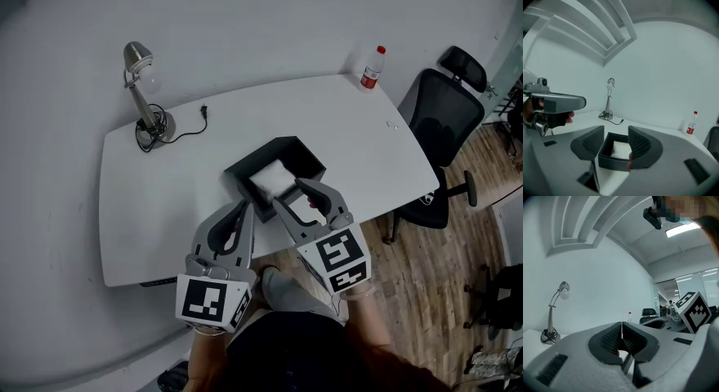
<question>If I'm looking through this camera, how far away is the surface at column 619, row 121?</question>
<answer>55.6 cm</answer>
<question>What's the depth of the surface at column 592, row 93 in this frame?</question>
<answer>72.7 cm</answer>
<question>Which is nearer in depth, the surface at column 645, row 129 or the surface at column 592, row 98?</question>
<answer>the surface at column 645, row 129</answer>
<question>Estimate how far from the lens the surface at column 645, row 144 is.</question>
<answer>6.2 cm</answer>
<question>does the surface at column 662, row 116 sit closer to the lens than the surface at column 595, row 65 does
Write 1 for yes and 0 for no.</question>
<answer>1</answer>
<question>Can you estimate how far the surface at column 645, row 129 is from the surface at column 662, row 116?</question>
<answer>56.6 cm</answer>
